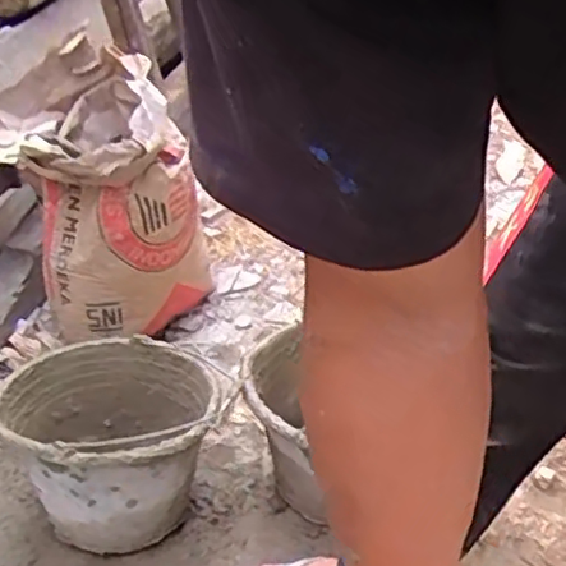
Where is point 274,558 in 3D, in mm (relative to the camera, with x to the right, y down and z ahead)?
(-12, 382, 1088)

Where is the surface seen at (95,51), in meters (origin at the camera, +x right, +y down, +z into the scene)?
(-0.327, -0.402, 1.419)

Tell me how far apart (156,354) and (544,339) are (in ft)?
2.277

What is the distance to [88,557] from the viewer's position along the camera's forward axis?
1.148m

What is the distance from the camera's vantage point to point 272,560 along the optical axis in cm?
108.6

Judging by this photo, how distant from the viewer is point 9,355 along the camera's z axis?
1519 mm

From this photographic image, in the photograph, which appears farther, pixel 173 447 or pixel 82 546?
pixel 82 546

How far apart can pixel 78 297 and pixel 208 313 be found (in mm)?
264

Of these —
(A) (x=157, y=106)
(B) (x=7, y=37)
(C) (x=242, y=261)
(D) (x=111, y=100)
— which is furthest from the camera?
(B) (x=7, y=37)

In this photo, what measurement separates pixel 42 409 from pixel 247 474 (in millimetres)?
335

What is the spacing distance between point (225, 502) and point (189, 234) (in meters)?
0.493

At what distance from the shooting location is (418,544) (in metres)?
0.406

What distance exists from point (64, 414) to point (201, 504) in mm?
253

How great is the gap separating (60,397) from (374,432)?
93.2cm

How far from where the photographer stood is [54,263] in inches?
56.42

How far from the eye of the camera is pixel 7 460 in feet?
4.364

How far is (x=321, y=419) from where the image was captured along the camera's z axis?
376mm

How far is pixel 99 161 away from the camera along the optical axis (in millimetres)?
1277

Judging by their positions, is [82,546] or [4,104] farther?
[4,104]

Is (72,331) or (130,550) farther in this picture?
(72,331)

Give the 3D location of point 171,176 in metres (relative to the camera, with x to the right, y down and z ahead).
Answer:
(-0.185, -0.176, 1.345)

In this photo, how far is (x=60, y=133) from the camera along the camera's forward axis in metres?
1.396

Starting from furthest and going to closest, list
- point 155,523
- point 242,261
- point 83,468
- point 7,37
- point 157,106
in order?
point 7,37 > point 242,261 > point 157,106 > point 155,523 > point 83,468
